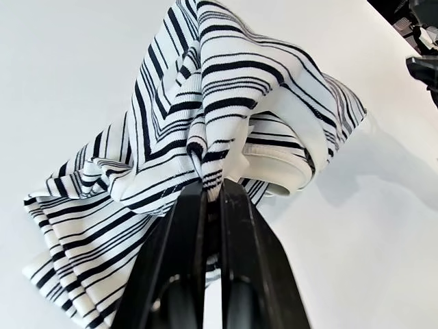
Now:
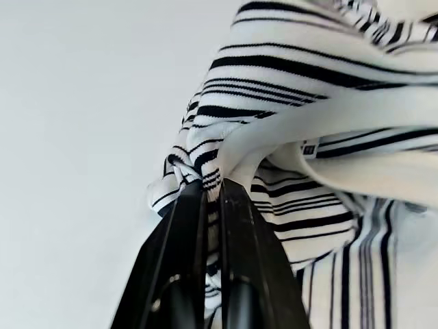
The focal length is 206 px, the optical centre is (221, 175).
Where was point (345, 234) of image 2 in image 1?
hidden
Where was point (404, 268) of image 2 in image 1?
hidden
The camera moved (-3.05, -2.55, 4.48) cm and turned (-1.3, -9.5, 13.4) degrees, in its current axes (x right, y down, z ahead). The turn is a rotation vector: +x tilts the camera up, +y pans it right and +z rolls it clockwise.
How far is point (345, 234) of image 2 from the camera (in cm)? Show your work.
Match in image 1: hidden, so can't triangulate
Depth ≈ 11.1 cm
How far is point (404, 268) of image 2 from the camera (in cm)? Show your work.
Match in image 1: hidden, so can't triangulate
Depth ≈ 11.3 cm
